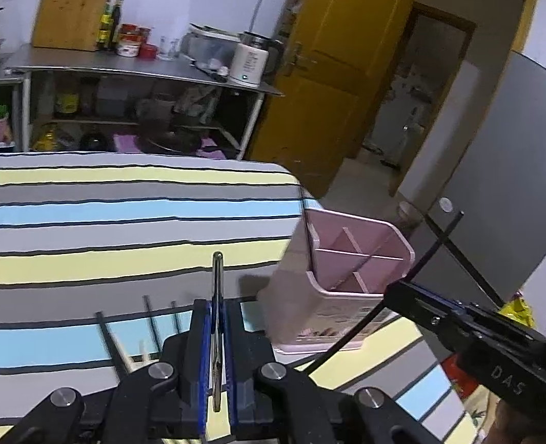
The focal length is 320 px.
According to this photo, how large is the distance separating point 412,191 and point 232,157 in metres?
2.184

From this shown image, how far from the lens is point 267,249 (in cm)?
49.1

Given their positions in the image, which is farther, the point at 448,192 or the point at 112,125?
the point at 112,125

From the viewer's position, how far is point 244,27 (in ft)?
5.041

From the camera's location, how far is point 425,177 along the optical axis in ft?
9.414

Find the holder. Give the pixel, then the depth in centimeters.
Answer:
(345, 273), 35.0 centimeters

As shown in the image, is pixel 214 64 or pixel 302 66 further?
pixel 302 66

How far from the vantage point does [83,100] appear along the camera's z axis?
3.975 ft

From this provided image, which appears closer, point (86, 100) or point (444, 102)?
point (86, 100)

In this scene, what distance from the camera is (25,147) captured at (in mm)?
924

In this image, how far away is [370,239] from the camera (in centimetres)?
40.2

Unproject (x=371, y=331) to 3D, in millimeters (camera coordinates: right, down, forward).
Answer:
(136, 143, 389)

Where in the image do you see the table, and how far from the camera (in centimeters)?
[17,227], 31.4 centimeters

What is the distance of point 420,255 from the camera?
1200mm

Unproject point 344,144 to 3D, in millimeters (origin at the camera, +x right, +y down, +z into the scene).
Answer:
(507, -531, 2116)

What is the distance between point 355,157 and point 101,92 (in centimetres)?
291.3

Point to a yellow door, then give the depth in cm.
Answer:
(335, 73), 163.9 cm

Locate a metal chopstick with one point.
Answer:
(217, 278)

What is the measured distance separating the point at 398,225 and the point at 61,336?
268.1cm

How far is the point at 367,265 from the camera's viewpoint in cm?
36.0

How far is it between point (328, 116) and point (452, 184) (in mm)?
980
